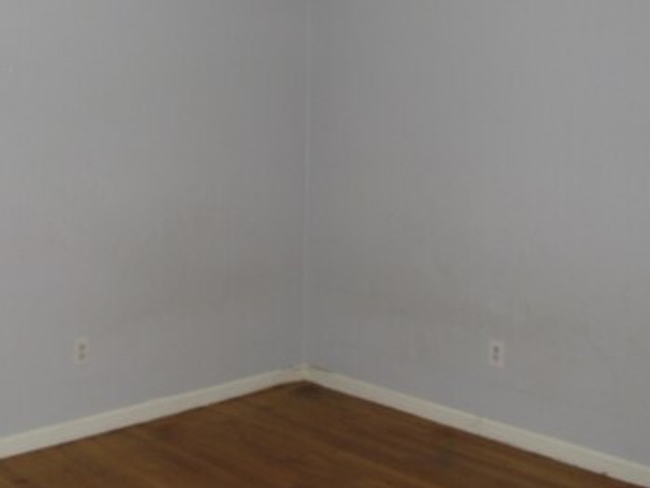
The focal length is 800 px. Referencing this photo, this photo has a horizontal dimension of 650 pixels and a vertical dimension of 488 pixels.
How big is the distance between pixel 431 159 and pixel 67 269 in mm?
1807

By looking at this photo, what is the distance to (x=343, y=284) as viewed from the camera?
4.43m

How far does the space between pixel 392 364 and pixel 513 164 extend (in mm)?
1237

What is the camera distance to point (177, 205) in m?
3.93

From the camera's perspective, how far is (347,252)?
4.39 meters

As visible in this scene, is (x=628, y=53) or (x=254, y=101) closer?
(x=628, y=53)

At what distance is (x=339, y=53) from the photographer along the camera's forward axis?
4.30m

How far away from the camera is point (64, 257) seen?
11.5 feet

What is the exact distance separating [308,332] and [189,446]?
1195mm

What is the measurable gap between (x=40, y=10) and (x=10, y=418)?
68.9 inches

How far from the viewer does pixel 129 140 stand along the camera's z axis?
3.69 metres

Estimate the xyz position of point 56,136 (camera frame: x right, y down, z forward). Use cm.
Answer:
(-117, -47, 342)

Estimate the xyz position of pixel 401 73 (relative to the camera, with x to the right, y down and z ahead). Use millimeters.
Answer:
(384, -865, 4042)

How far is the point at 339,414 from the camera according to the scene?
413 centimetres

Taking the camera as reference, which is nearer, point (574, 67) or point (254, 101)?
point (574, 67)

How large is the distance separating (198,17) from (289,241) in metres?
1.34

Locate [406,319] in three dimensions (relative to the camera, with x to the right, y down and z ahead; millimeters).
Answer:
(410, 376, 4160)

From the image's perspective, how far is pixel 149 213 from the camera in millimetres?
3814

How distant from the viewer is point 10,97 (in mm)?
3247

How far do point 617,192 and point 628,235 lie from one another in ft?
0.59
